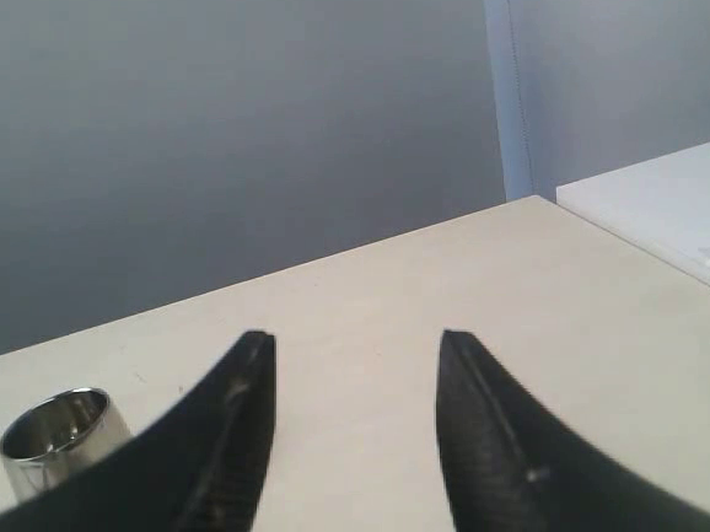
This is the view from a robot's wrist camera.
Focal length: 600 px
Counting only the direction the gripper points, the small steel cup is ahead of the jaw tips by 24 cm.
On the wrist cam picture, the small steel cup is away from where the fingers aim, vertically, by 20 cm down.
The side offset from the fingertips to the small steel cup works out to 19 cm to the left.
